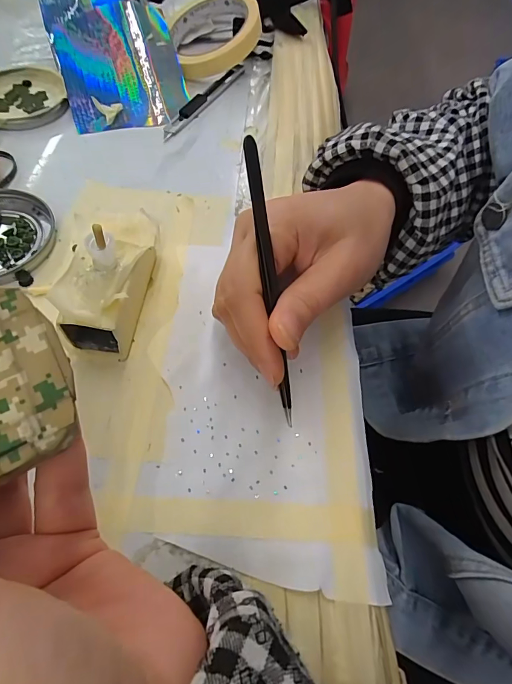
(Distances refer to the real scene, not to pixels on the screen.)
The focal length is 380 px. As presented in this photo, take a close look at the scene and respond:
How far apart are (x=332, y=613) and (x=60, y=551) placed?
0.110 m

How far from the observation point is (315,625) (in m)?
0.154

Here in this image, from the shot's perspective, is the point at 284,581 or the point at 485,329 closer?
the point at 284,581

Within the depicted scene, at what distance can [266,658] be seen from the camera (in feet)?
0.257

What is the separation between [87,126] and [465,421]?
1.185 feet

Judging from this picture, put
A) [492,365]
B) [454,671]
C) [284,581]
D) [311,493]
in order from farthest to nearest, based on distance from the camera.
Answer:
[454,671] → [492,365] → [311,493] → [284,581]

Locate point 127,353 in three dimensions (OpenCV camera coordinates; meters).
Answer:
(-0.072, 0.006, 0.208)

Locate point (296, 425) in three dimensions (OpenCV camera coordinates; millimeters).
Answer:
(20, 43, 199)

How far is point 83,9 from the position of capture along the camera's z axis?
1.079ft

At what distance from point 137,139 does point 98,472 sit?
269mm

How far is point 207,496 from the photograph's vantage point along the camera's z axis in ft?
0.581

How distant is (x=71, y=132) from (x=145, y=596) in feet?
1.107

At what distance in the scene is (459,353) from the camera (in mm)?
266

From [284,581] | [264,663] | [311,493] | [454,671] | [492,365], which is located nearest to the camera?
[264,663]

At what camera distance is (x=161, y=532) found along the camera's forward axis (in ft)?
0.552

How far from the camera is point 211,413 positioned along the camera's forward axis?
19.7 centimetres

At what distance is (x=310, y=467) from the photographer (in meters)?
0.188

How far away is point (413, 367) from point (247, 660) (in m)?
0.316

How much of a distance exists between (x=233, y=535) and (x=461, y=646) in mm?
257

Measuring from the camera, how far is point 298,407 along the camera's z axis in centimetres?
20.4

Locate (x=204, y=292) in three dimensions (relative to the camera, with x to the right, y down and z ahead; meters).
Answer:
(-0.032, -0.031, 0.235)

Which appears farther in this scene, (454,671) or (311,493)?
(454,671)

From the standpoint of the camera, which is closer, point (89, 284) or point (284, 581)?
point (284, 581)
